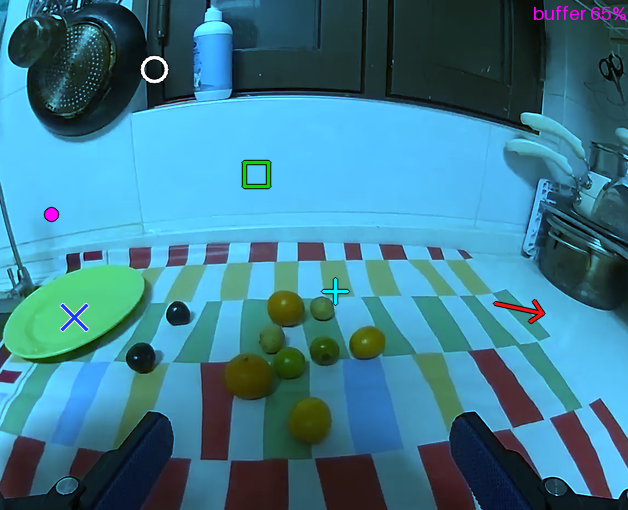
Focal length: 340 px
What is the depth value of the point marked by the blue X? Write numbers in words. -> thirty-six centimetres
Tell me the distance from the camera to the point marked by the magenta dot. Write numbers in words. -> forty-eight centimetres
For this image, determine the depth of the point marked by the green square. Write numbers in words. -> fifty-one centimetres
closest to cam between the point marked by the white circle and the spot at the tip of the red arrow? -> the spot at the tip of the red arrow
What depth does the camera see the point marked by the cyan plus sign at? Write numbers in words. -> forty-four centimetres
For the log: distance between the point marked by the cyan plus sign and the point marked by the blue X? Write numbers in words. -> thirty-six centimetres
